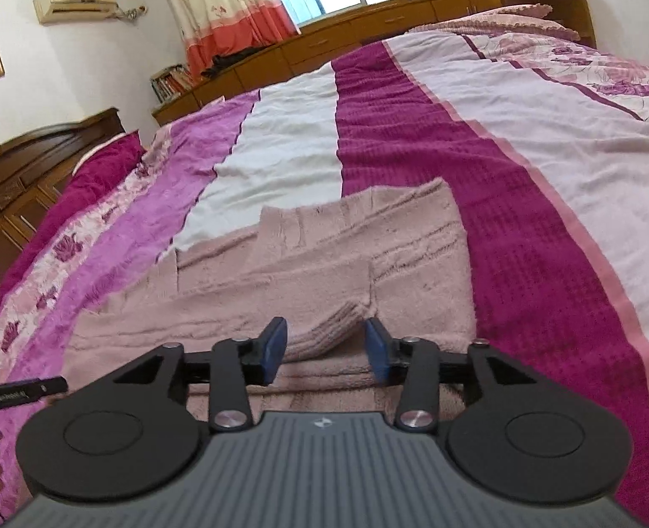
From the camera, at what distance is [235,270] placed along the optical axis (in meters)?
0.31

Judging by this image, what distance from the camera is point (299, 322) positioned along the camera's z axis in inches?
8.25

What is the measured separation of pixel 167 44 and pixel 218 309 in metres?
3.02

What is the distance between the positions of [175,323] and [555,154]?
40.0 cm

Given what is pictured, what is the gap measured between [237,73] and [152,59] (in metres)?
1.05

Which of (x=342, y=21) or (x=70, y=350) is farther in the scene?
(x=342, y=21)

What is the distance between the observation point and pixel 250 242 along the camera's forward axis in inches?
13.47

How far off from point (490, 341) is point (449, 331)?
0.093 ft

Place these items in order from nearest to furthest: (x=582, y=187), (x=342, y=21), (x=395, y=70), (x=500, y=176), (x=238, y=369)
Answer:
(x=238, y=369), (x=582, y=187), (x=500, y=176), (x=395, y=70), (x=342, y=21)

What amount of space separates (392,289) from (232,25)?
2649 millimetres

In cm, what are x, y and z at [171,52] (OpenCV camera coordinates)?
(-139.6, -189.3, 211.8)

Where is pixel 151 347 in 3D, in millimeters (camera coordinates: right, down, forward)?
(-162, 80, 257)

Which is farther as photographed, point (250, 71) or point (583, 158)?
point (250, 71)

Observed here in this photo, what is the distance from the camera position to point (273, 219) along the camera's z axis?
0.34m

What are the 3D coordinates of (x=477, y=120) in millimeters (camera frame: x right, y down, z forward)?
(200, -184, 344)

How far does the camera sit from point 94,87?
1505mm

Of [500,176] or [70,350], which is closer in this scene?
[500,176]

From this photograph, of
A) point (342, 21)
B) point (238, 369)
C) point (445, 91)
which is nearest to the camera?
point (238, 369)

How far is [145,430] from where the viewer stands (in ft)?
0.16

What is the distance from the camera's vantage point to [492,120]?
1.069 feet

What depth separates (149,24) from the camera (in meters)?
1.93

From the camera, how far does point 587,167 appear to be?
0.20 meters

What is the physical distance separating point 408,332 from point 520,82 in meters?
0.50
